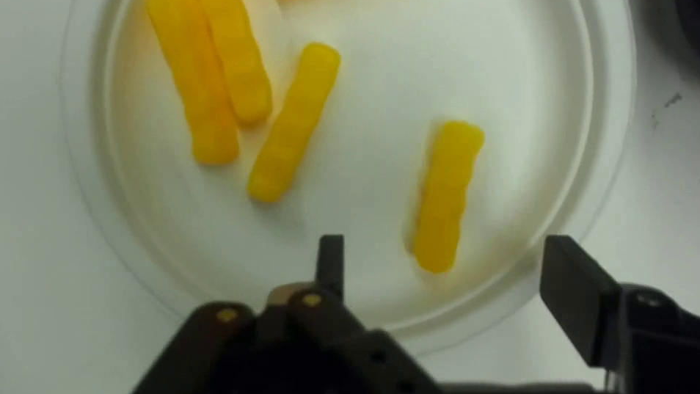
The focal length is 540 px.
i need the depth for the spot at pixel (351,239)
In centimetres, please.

19.1 cm

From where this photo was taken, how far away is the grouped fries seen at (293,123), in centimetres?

16.8 cm

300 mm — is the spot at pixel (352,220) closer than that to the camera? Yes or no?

yes

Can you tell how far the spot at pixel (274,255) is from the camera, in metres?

0.189 m

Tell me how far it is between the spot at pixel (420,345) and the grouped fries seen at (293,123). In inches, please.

3.5 in

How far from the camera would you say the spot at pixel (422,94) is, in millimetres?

177 mm

